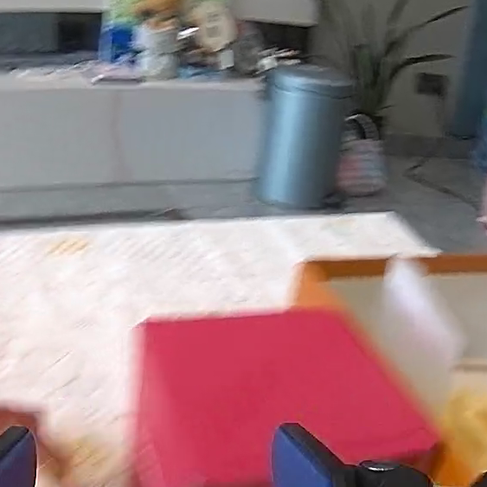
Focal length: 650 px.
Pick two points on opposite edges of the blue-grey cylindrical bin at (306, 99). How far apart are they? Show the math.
Actual size ≈ 22.6 cm
Opposite edges: (264, 133), (341, 140)
Size in the image = √((341 - 264)² + (140 - 133)²) = 77 px
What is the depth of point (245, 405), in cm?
27.9
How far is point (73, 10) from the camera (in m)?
1.83
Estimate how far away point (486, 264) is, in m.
0.44
